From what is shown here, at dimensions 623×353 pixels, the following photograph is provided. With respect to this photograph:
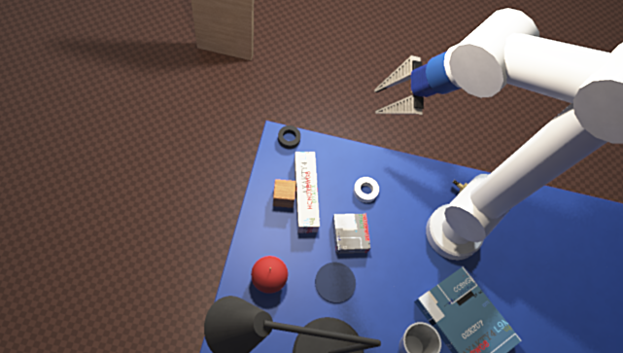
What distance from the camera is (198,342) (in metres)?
1.92

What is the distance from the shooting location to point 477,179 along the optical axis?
3.477ft

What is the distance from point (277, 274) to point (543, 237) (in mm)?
641

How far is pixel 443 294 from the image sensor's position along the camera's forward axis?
1.10 meters

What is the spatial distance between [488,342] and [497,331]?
3.3 cm

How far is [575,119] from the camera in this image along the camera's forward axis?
71.9 centimetres

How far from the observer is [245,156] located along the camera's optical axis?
229.8 centimetres

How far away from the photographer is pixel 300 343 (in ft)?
3.38

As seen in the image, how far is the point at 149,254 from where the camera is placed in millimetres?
2052

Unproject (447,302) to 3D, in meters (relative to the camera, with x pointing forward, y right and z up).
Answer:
(1.089, 0.287, -0.267)

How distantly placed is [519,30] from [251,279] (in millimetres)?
692

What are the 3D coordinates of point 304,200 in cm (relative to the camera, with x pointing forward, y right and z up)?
(114.8, -1.5, -5.4)

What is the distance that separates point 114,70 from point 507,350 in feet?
6.82

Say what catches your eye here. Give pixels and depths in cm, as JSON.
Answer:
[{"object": "coaster", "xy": [335, 282], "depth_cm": 110.9}, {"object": "box", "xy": [306, 193], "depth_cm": 115.7}, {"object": "book", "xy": [467, 322], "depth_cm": 107.5}, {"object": "cup", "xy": [420, 342], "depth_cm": 107.2}]

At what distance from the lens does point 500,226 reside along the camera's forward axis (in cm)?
121.9

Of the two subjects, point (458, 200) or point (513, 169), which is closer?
point (513, 169)
